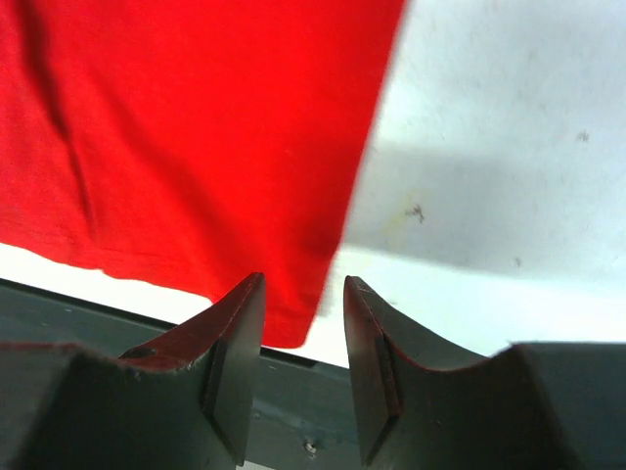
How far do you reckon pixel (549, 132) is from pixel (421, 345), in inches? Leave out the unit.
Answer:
3.7
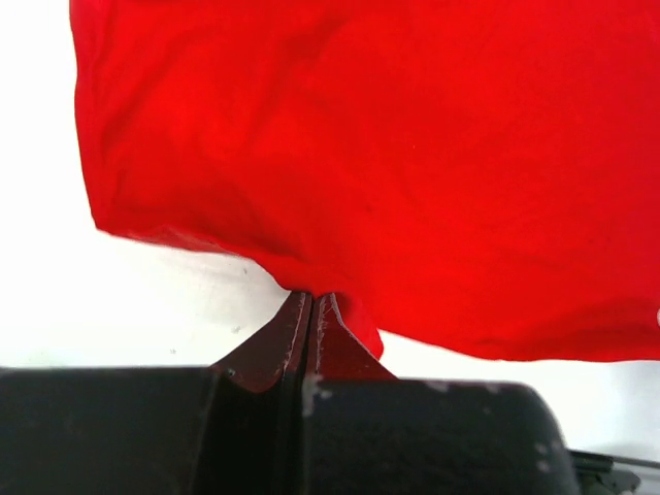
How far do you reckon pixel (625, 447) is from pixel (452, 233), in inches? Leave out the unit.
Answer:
16.2
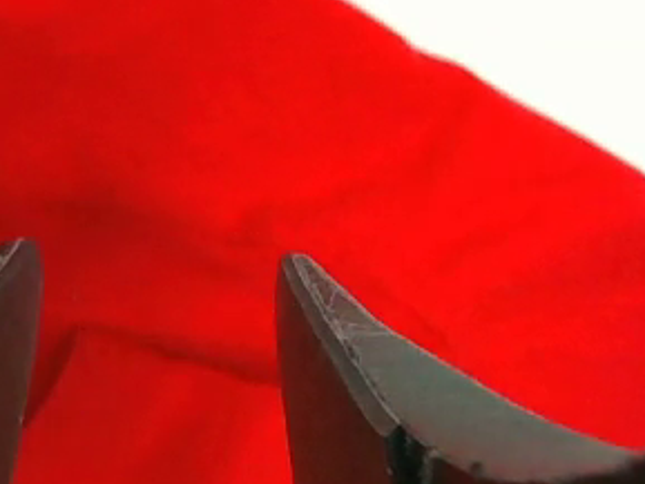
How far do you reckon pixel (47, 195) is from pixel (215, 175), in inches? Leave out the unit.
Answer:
1.8
